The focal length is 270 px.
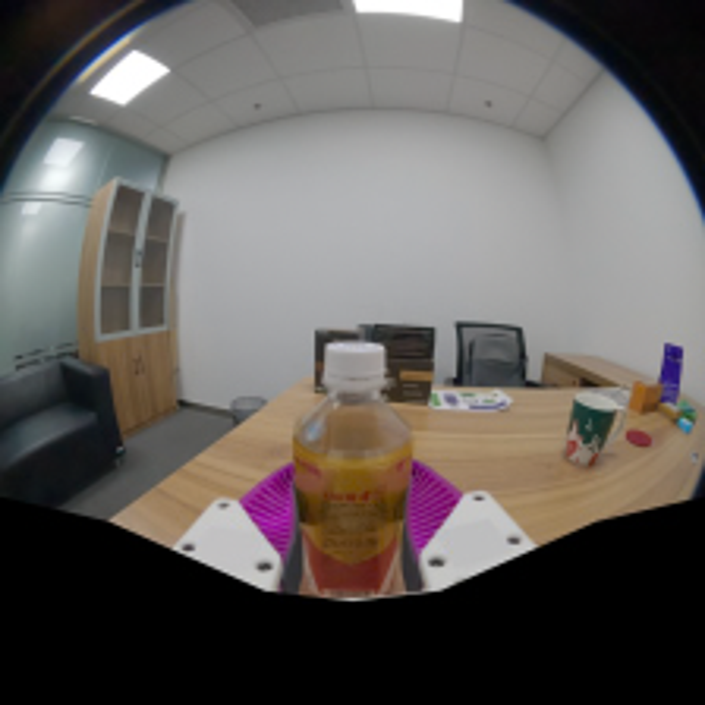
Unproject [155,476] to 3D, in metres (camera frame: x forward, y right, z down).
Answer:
(1.100, -1.109, 0.704)

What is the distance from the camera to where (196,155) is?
171.7cm

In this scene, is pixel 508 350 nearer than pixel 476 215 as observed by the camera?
Yes

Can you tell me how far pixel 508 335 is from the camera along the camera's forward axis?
4.392ft

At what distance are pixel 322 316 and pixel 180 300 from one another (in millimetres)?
1258

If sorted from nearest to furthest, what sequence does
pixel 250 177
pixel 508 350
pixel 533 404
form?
pixel 533 404 < pixel 508 350 < pixel 250 177

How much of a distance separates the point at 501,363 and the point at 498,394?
2.319ft

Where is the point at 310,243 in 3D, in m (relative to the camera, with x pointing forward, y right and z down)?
(1.737, -0.297, -0.719)

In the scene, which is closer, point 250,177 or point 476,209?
point 476,209

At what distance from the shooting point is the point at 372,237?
1.681 m

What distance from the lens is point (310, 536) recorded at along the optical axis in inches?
4.22

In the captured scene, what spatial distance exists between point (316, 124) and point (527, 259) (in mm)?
1879

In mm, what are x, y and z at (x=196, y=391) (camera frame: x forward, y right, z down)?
(2046, -1338, 347)

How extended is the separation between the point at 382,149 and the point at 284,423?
1.930 metres

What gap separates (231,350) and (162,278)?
2.802ft

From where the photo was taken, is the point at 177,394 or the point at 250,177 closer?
the point at 250,177

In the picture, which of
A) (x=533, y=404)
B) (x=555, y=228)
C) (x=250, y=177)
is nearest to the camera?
(x=533, y=404)

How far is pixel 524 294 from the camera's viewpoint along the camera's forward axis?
63.14 inches

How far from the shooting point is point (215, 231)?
1807mm

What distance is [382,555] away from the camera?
0.107m

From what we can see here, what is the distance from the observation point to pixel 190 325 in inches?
77.08

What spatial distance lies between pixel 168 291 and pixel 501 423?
2.322 m

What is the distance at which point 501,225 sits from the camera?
154.5 cm
